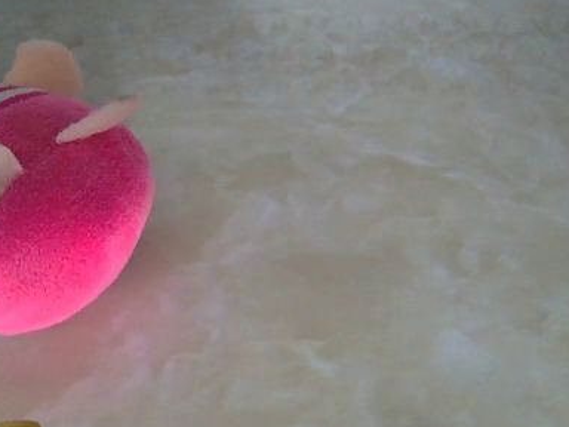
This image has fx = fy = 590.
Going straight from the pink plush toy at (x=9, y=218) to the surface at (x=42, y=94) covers 0.058 metres.
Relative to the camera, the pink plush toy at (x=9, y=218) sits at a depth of 0.173 metres.
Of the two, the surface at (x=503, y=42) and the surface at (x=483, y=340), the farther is the surface at (x=503, y=42).
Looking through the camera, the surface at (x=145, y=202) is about 0.213 metres away.
